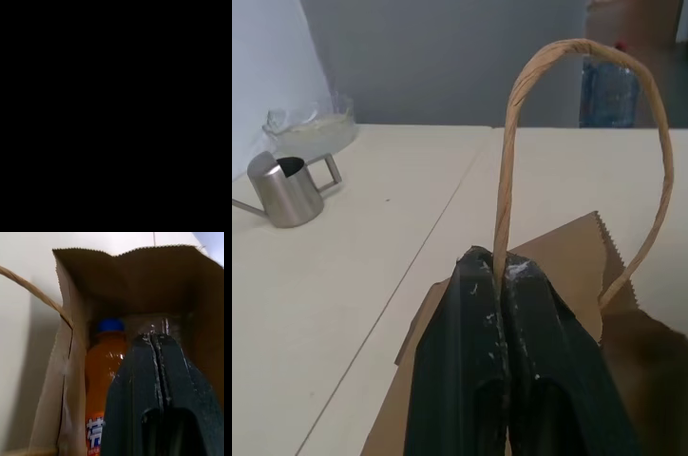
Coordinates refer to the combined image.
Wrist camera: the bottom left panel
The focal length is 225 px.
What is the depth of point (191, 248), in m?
0.14
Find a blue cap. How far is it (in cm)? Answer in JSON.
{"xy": [110, 325], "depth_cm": 18.8}
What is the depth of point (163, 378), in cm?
6.4
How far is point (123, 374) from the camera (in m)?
0.07
